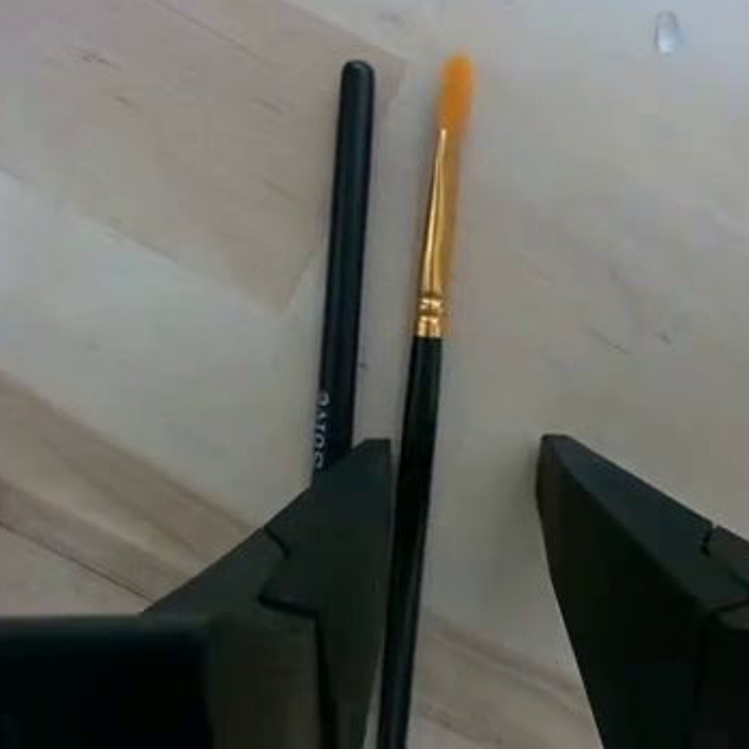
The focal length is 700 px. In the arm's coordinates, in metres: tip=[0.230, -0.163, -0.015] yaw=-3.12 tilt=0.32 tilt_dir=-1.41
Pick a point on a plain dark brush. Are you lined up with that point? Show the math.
Plain dark brush: pixel (348, 258)
Where the gripper would land: (483, 479)
Error right in the picture: about -0.020 m
Error up in the picture: about 0.034 m
Picture right, in the arm's axes = (cos(yaw), sin(yaw)) = (cos(-3.12), sin(-3.12)) = (-1.000, -0.022)
Picture up, in the arm's axes = (-sin(yaw), cos(yaw)) = (0.022, -1.000)
Move = error right * picture right + error up * picture up = -0.020 * (-1.000, -0.022) + 0.034 * (0.022, -1.000) = (0.021, -0.034) m
Goal = tip + move = (0.230, -0.163) + (0.021, -0.034) = (0.251, -0.197) m
Length of the move = sqrt(0.021^2 + (-0.034)^2) = 0.040 m
Lined up (within 0.02 m)? 0.040 >= 0.02, so no
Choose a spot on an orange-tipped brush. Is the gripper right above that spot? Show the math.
Orange-tipped brush: pixel (430, 299)
Where the gripper would land: (483, 479)
Error right in the picture: about -0.008 m
Error up in the picture: about 0.028 m
Picture right, in the arm's axes = (cos(yaw), sin(yaw)) = (cos(-3.12), sin(-3.12)) = (-1.000, -0.022)
Picture up, in the arm's axes = (-sin(yaw), cos(yaw)) = (0.022, -1.000)
Move = error right * picture right + error up * picture up = -0.008 * (-1.000, -0.022) + 0.028 * (0.022, -1.000) = (0.009, -0.028) m
Goal = tip + move = (0.230, -0.163) + (0.009, -0.028) = (0.239, -0.191) m
Length of the move = sqrt(0.009^2 + (-0.028)^2) = 0.029 m
Lined up (within 0.02 m)? 0.029 >= 0.02, so no
